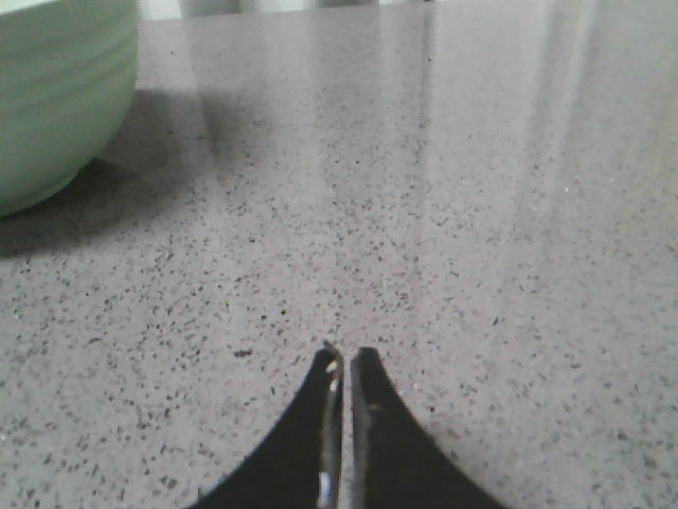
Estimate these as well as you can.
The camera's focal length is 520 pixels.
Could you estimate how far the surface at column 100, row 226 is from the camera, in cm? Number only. 24.3
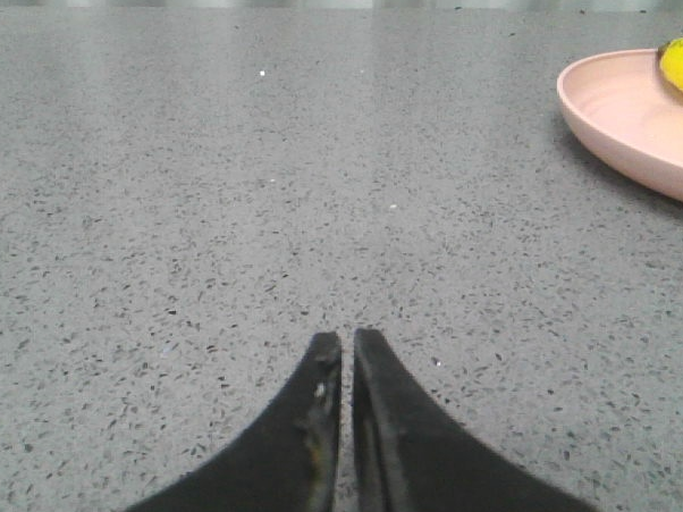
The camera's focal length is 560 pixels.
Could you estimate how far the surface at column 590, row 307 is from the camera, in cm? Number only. 20.2
